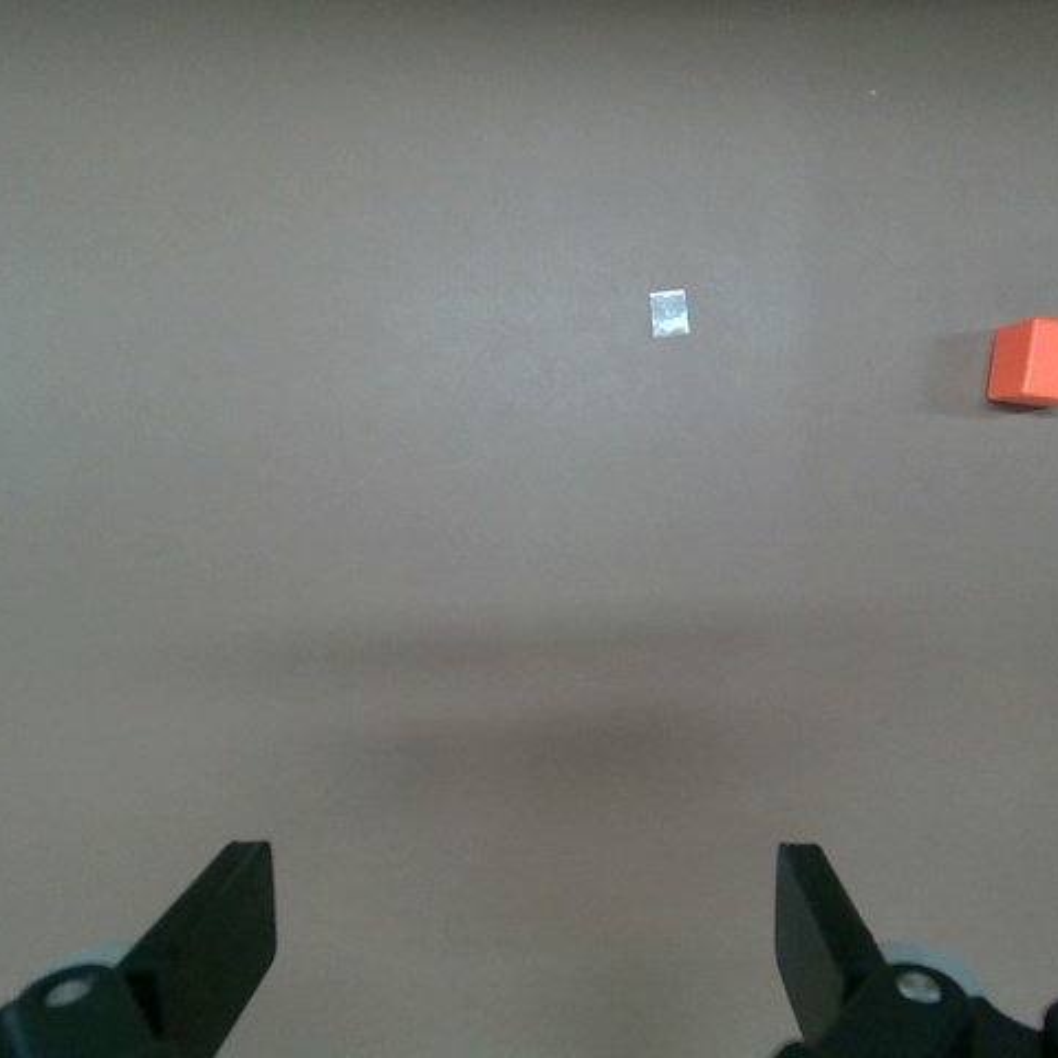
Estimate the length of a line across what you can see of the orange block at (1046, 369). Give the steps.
Real size ≈ 5.4 cm
Opposite edges: (1041, 407), (1053, 320)
Size in pixels = √((1053 − 1041)² + (407 − 320)²) = 88 px
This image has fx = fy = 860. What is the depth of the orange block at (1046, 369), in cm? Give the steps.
Distance = focal length × real size / size in pixels = 860 × 5.4 / 88 = 52.8 cm
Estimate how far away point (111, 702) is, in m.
0.59
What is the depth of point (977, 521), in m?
0.59
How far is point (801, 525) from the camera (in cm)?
59.1
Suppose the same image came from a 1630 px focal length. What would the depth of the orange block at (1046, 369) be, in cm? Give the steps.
Distance = focal length × real size / size in pixels = 1630 × 5.4 / 88 = 100.0 cm
